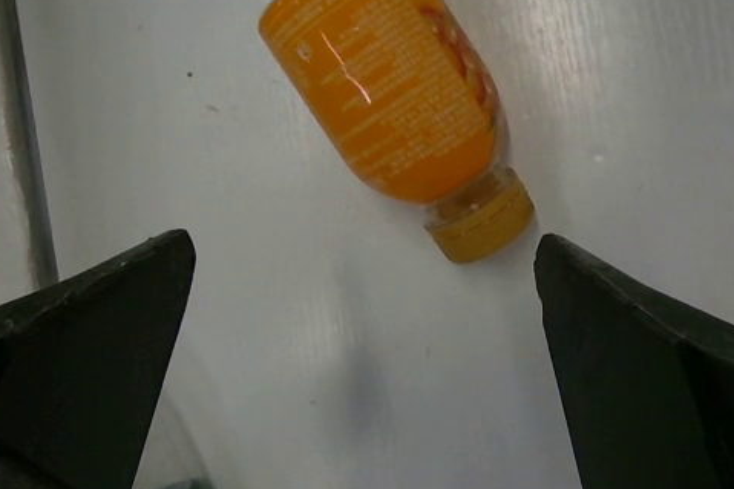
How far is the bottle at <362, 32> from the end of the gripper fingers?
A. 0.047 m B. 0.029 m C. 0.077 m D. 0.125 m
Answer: C.
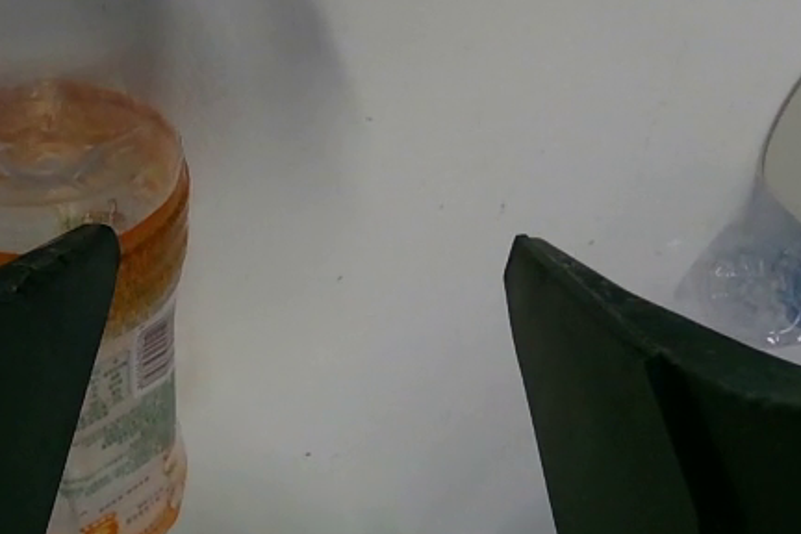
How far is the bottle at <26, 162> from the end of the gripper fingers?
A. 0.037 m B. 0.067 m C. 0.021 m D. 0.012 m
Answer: B.
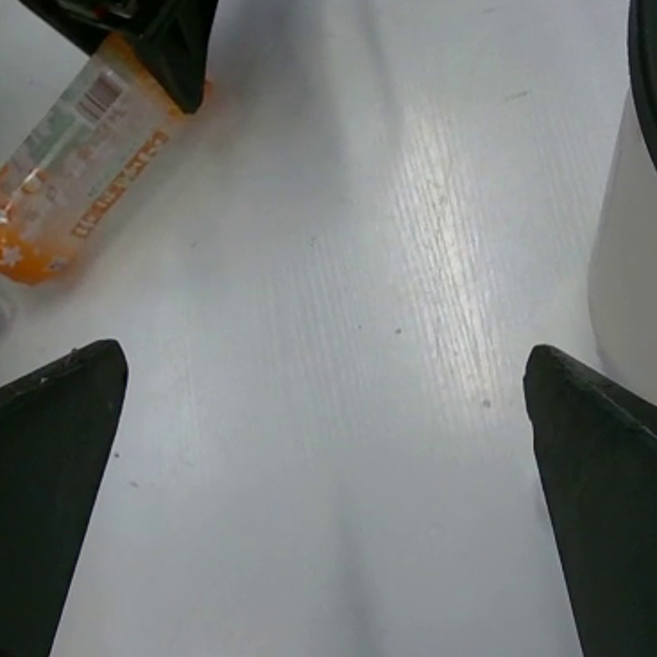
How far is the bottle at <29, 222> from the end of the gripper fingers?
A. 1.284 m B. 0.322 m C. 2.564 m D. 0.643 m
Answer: B.
